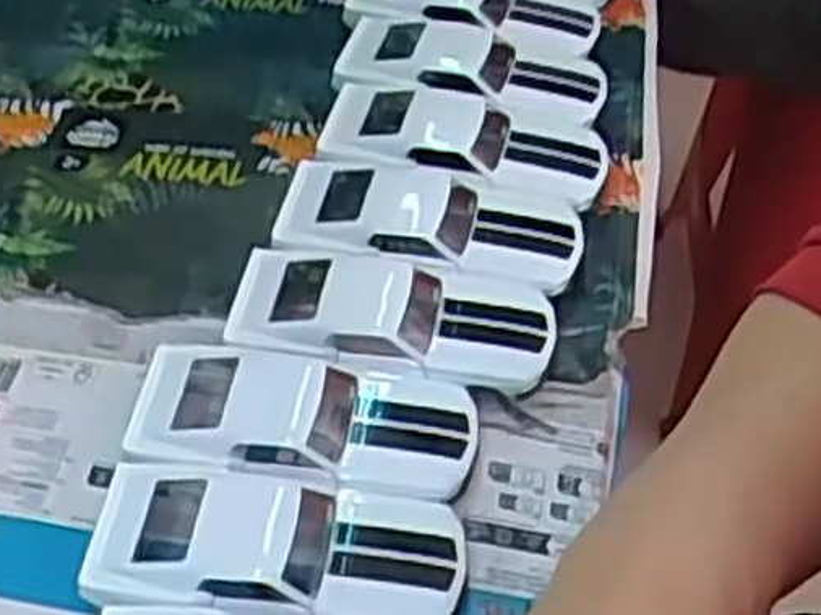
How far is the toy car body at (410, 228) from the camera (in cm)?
54.1
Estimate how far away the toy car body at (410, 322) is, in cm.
50.7
